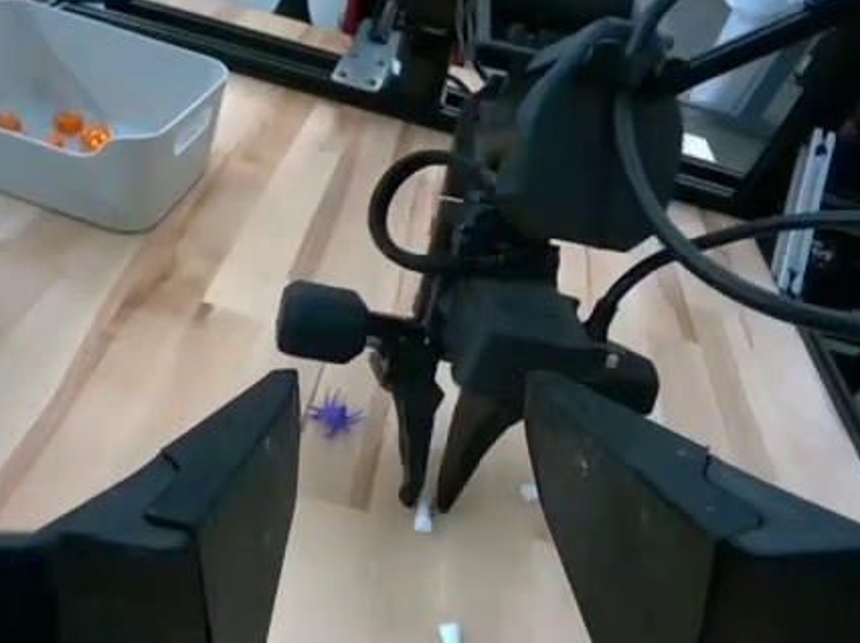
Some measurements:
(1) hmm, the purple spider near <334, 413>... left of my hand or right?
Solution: left
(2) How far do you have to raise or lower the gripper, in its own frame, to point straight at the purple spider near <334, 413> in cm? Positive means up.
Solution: -14.0
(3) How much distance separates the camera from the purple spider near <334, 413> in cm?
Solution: 37.2
